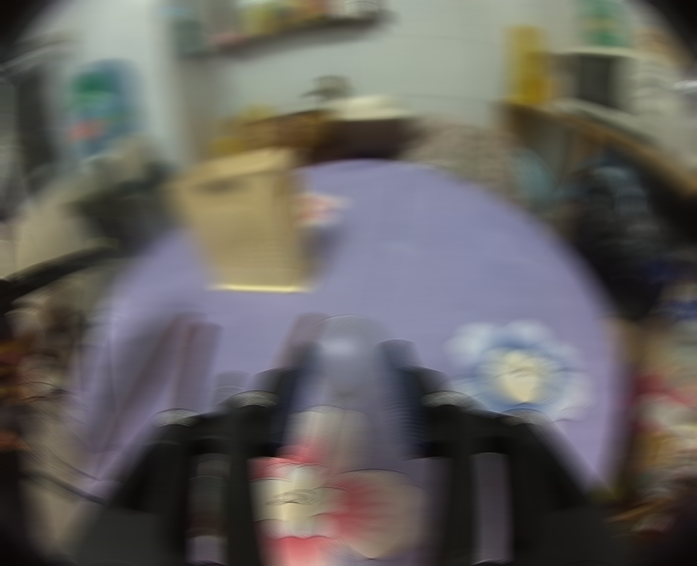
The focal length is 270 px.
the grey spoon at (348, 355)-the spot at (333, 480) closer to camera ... The grey spoon at (348, 355).
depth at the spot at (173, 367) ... 9 in.
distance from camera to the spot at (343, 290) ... 12 in.
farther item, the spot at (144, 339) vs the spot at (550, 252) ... The spot at (550, 252).
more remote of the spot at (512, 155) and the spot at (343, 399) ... The spot at (512, 155).
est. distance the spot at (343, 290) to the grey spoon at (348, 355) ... 8 in.
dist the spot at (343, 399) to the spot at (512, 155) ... 34 in.
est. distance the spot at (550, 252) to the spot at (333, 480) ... 16 in.
